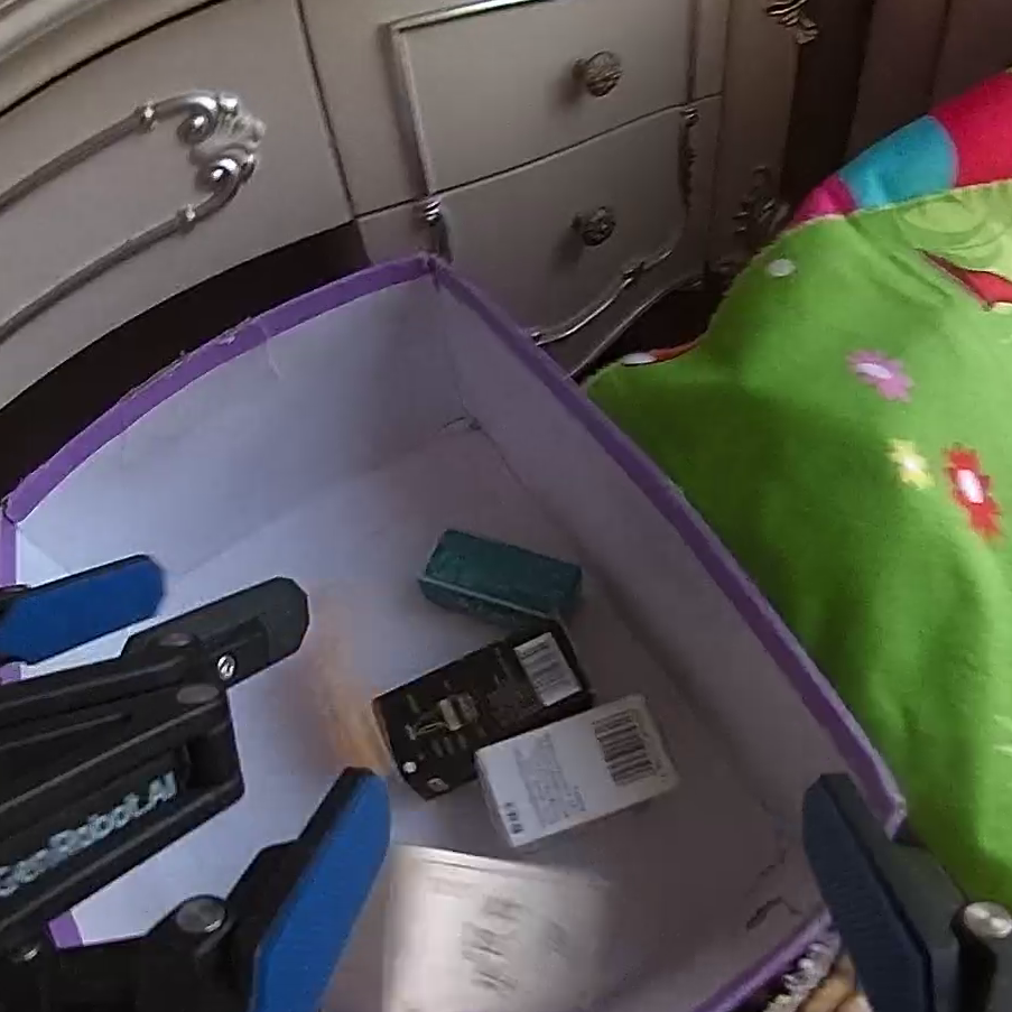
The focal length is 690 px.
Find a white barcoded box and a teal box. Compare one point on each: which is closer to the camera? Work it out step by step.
White barcoded box: pixel (577, 772), depth ≈ 24.6 cm
Teal box: pixel (504, 576), depth ≈ 29.8 cm
Compare the depths: 24.6 < 29.8
Closer to the camera: white barcoded box
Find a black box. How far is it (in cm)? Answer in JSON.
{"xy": [482, 716], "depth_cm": 25.8}
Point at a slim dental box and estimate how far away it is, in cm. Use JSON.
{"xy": [342, 716], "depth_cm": 29.4}
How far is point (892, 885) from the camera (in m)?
0.08
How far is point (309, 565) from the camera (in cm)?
33.3
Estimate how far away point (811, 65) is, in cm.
38.1
